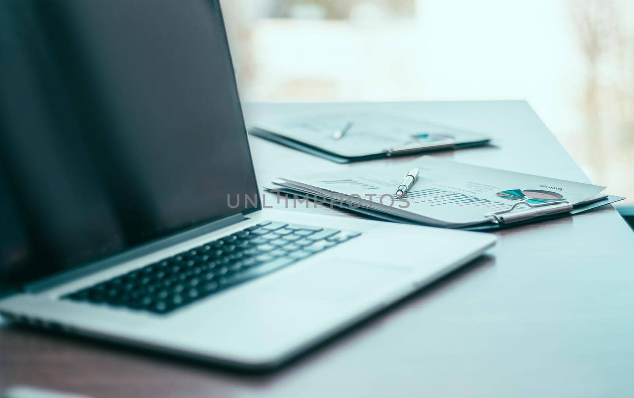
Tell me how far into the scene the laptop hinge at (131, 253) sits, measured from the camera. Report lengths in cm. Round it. 83 cm
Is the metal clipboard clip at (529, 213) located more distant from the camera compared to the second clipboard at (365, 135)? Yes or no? No
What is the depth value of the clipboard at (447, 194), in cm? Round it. 103 cm
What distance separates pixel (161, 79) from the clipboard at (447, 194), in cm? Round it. 33 cm
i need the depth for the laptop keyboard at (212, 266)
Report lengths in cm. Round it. 80 cm
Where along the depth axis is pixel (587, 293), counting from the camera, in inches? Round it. 31 in
